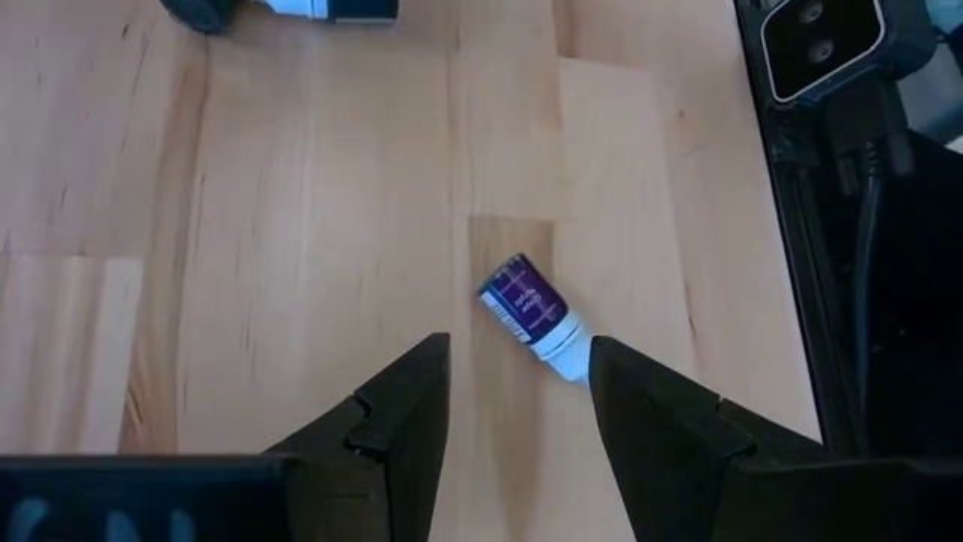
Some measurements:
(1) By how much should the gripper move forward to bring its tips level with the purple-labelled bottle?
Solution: 35 millimetres along the approach axis.
